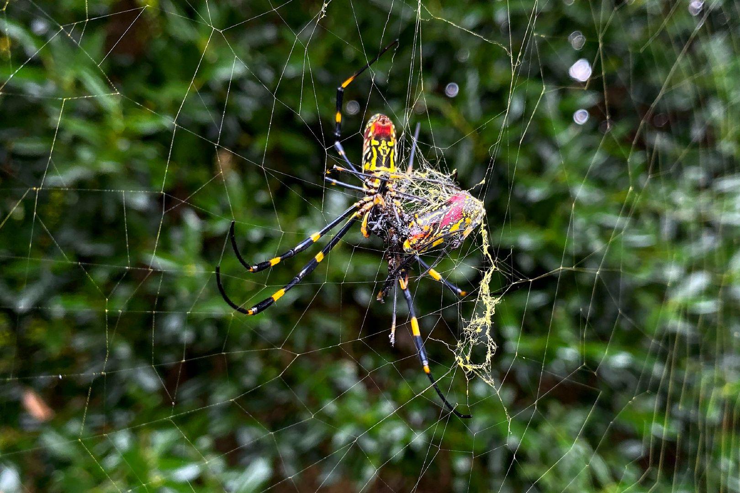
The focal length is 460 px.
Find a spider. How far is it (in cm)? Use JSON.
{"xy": [387, 217], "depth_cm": 9.4}
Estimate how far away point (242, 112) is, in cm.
11.9
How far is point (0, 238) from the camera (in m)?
0.095
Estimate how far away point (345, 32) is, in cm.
12.2
